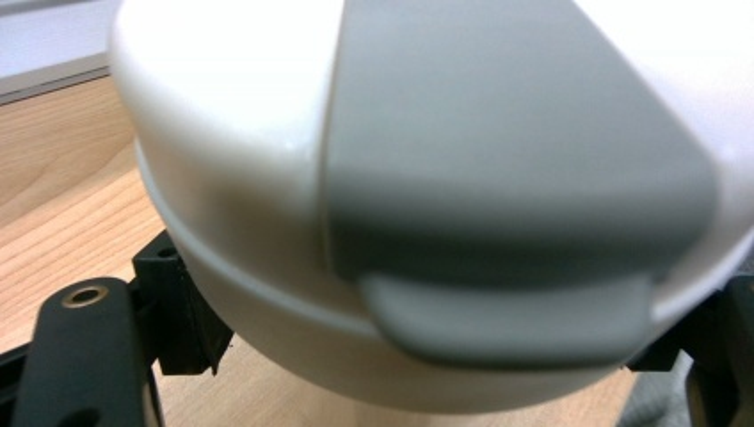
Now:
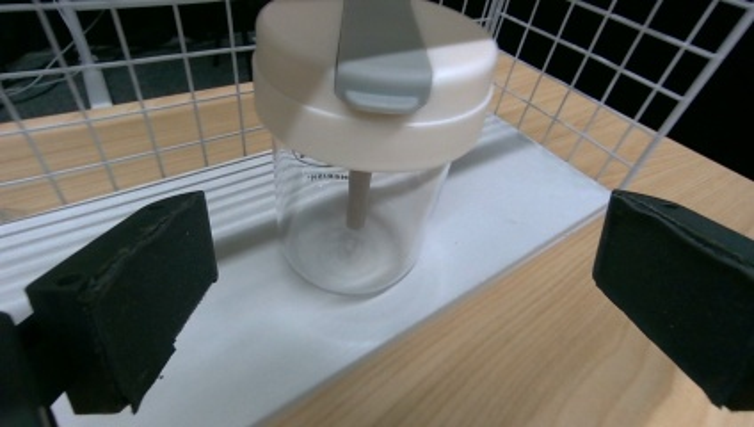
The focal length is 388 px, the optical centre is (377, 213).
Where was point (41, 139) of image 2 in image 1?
out of view
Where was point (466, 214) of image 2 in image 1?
out of view
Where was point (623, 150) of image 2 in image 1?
out of view
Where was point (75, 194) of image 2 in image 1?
out of view
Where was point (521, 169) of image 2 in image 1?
out of view
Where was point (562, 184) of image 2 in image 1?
out of view
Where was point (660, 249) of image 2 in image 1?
on the gripper
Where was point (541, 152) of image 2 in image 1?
out of view
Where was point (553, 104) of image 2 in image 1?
out of view
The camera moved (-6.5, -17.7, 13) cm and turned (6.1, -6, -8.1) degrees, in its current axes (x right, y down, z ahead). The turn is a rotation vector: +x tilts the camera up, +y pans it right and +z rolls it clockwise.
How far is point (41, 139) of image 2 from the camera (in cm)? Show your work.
Same point in image 1: out of view, so can't triangulate
Depth: about 25.7 cm
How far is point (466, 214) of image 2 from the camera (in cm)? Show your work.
Same point in image 1: out of view, so can't triangulate
Depth: about 23.9 cm
